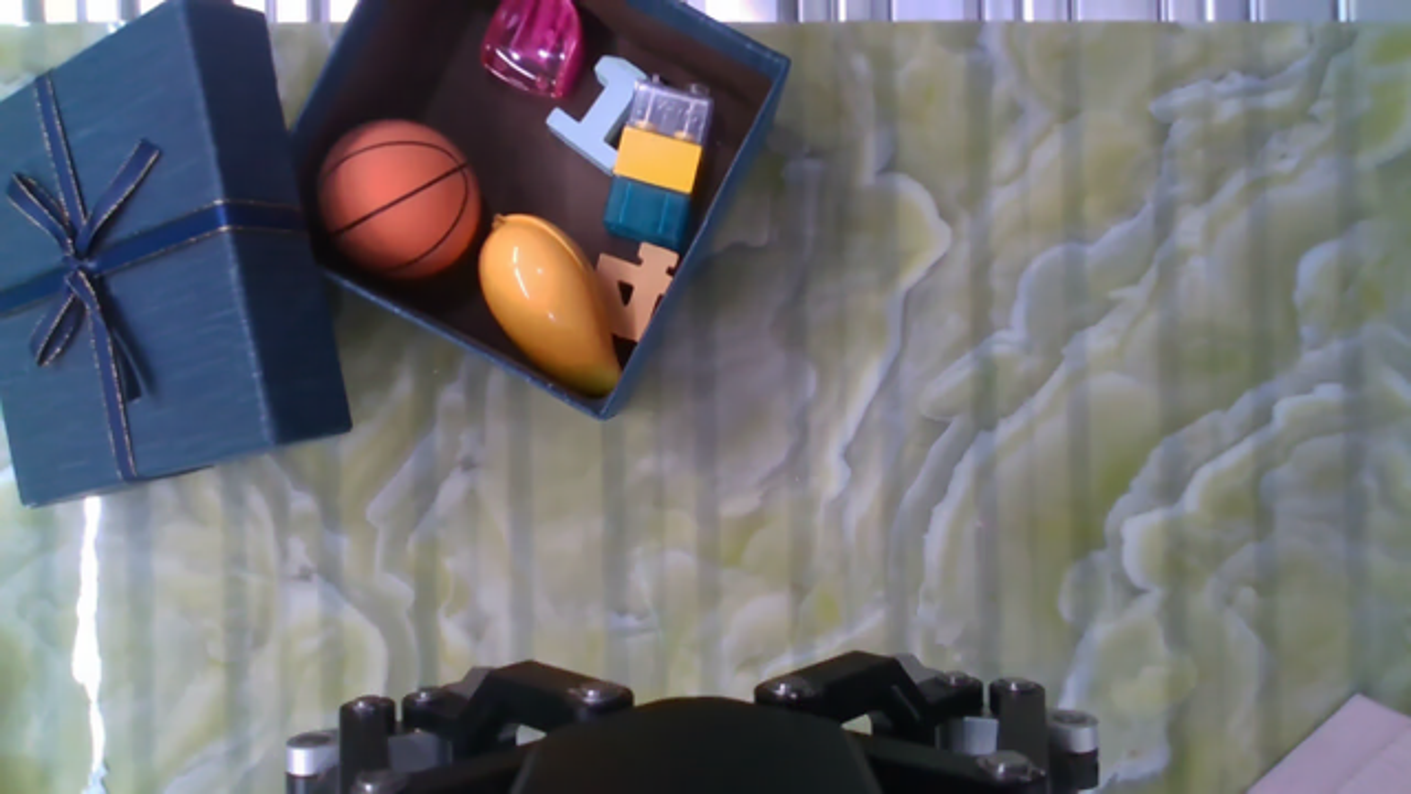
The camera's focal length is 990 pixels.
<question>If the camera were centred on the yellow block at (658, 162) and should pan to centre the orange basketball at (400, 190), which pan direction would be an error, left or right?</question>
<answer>right</answer>
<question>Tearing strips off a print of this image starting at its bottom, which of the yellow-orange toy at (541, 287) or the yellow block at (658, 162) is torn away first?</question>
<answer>the yellow-orange toy</answer>
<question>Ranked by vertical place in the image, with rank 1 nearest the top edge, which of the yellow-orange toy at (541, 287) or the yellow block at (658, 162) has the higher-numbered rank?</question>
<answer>the yellow-orange toy</answer>
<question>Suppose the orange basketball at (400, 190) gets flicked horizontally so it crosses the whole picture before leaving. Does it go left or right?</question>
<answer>right</answer>
